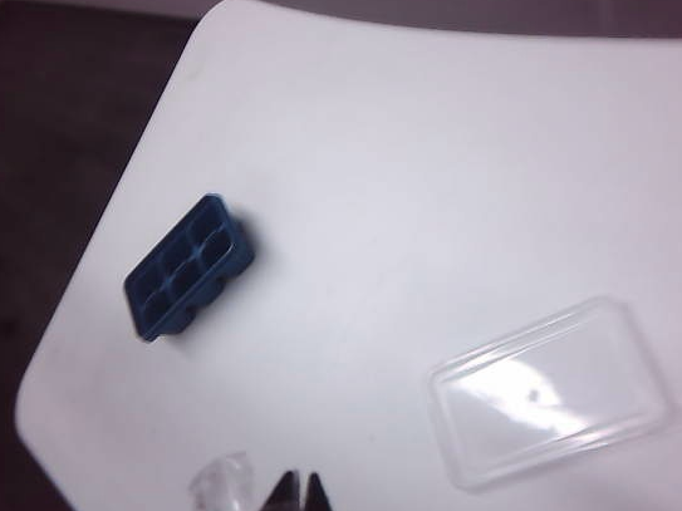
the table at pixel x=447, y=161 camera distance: 14.5 inches
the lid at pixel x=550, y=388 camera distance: 11.3 inches
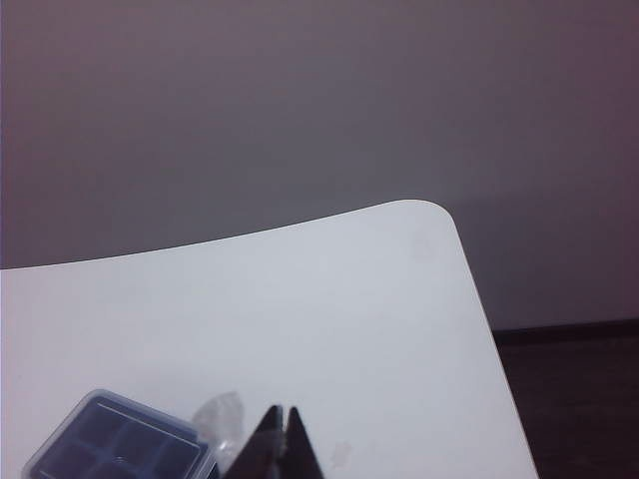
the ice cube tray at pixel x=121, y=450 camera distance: 11.0 inches
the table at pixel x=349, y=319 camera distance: 14.6 inches
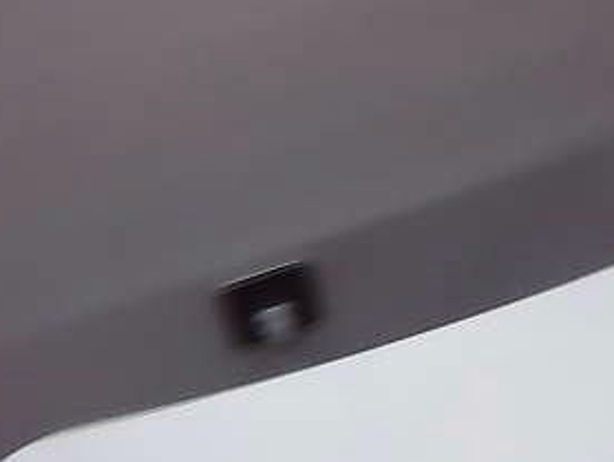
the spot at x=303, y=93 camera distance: 31.1 inches
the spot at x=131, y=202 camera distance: 31.5 inches
